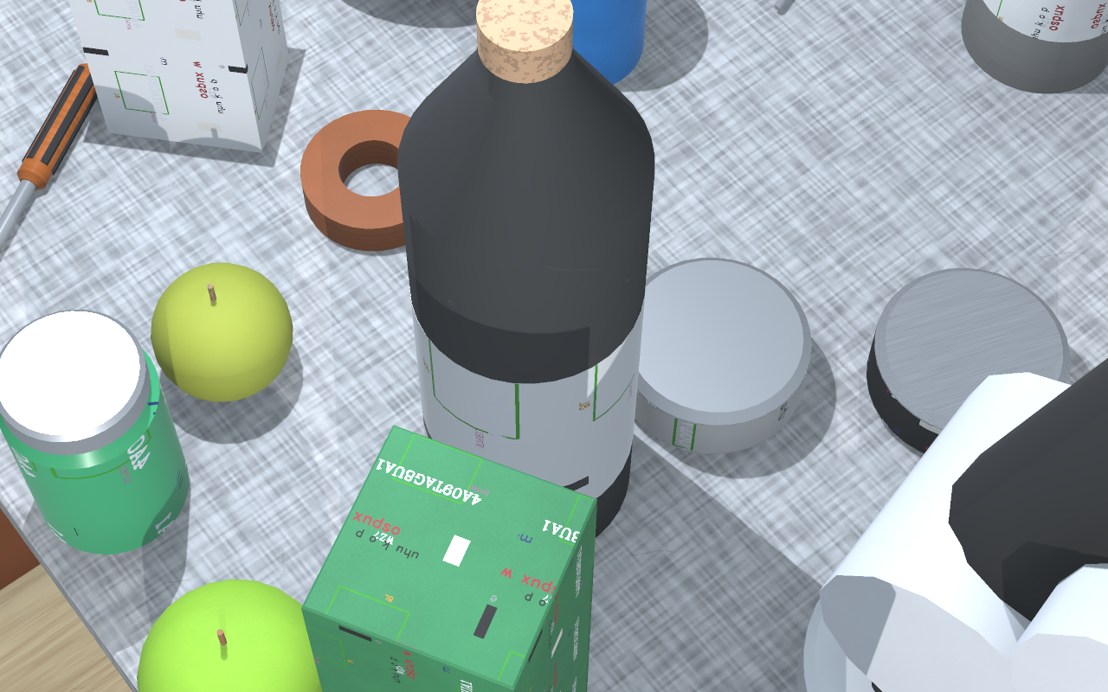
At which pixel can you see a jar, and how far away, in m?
[92, 432], 0.797 m

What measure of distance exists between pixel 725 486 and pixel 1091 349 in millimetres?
183

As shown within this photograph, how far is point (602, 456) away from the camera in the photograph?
0.826 m

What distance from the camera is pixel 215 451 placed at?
911mm

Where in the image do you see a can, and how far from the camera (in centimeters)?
(956, 347), 89.9 centimeters

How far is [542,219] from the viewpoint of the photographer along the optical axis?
675mm

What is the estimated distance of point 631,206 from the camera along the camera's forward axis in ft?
2.269

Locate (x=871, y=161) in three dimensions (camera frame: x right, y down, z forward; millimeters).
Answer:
(152, -88, 991)

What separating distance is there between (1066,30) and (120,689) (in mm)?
1127

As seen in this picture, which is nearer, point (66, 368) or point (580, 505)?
point (580, 505)

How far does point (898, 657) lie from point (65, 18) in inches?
21.54

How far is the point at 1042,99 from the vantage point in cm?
101.0

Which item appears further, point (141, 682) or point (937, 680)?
point (141, 682)

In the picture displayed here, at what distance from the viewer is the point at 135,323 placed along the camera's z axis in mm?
943

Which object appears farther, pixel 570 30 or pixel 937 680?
pixel 937 680

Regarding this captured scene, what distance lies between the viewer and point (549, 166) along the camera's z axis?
665 millimetres

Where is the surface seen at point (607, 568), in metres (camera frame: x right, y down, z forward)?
(0.023, 0.095, 0.883)

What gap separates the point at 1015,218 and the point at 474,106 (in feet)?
1.303

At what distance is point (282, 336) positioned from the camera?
0.896 m
